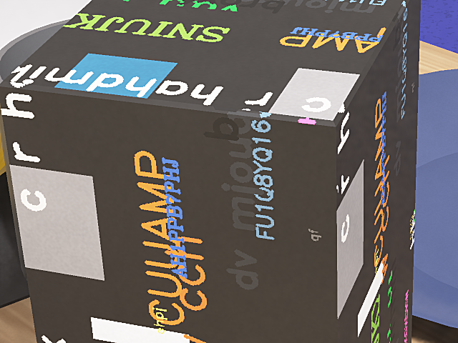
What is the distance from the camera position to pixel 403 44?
0.918 feet

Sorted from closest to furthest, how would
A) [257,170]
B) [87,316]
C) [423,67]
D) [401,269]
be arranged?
[257,170] → [87,316] → [401,269] → [423,67]

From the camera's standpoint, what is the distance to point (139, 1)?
0.935ft

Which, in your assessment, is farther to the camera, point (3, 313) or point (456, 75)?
point (456, 75)

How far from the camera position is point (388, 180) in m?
0.283

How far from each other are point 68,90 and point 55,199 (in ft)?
0.084

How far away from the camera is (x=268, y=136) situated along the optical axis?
238mm

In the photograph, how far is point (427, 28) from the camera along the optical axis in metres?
2.772

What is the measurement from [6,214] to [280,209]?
357 millimetres

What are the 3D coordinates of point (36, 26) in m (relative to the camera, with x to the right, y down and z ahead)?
(-0.105, -0.080, 0.713)

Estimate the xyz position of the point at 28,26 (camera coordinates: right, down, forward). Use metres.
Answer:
(-0.110, -0.080, 0.713)

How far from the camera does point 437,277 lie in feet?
1.701

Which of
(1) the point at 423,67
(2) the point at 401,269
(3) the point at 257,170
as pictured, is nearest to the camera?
(3) the point at 257,170

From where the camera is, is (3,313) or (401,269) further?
(3,313)

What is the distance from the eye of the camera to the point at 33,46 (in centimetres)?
53.4

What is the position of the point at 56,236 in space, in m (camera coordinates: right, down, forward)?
(-0.035, 0.013, 0.267)

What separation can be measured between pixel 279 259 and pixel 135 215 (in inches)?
1.19

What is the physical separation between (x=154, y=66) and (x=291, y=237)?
44 mm

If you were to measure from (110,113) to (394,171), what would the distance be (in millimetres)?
73

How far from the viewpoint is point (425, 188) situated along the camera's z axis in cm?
57.8

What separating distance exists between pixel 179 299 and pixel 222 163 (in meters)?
0.035

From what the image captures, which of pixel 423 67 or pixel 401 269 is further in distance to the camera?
pixel 423 67

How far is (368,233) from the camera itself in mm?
271
